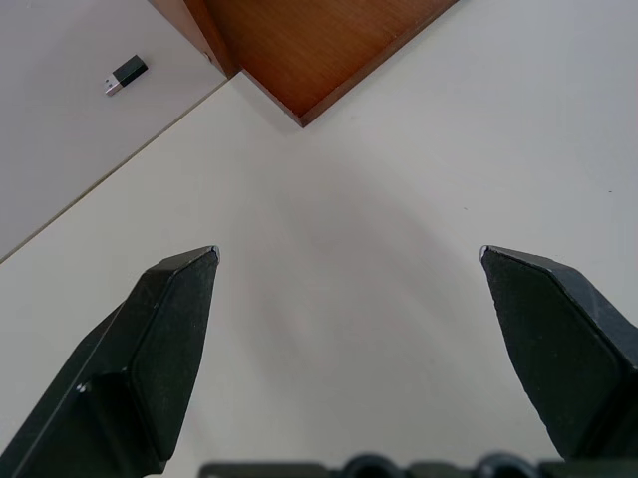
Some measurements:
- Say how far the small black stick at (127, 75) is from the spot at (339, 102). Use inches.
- 6.1 in
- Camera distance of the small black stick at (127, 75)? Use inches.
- 10.7 in
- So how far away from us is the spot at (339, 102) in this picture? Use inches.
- 9.0 in
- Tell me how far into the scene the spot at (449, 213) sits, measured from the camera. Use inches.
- 7.3 in
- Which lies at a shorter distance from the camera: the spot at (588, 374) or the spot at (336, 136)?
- The spot at (588, 374)
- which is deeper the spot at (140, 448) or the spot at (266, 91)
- The spot at (266, 91)
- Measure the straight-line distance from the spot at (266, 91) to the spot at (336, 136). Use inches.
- 2.1 in
